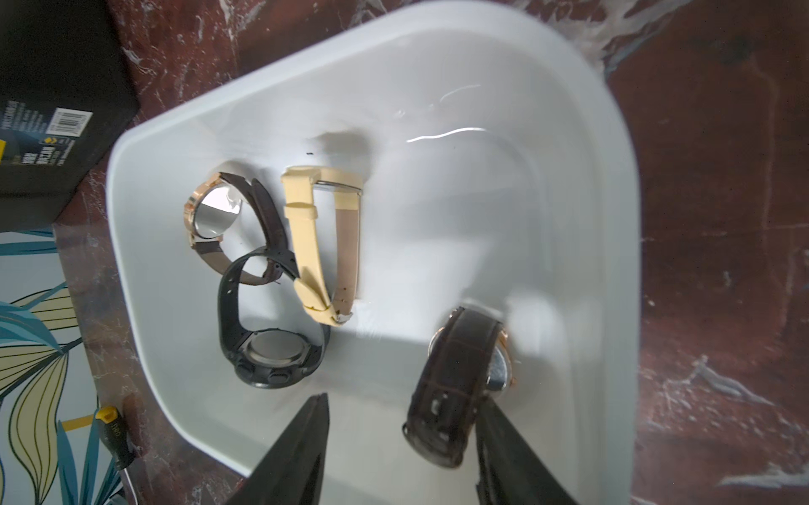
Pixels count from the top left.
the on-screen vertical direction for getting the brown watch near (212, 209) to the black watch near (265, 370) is down
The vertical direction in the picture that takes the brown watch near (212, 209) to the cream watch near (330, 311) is down.
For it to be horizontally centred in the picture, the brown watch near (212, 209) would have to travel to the right.
